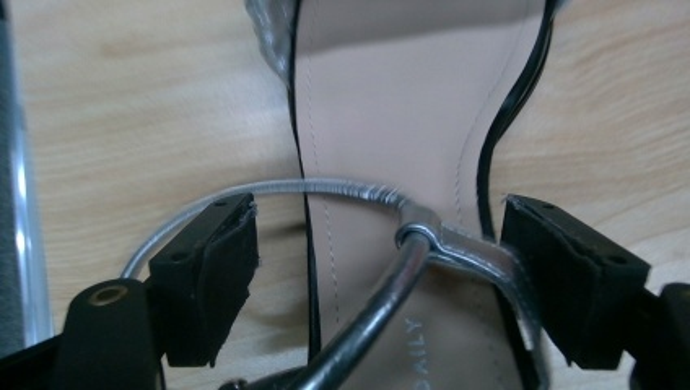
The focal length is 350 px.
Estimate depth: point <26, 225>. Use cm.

13.4 centimetres

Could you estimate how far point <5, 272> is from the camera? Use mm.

132 millimetres

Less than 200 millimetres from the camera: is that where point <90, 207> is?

yep

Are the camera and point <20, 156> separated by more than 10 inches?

nope

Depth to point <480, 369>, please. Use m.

0.085 metres

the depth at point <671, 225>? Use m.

0.115 metres

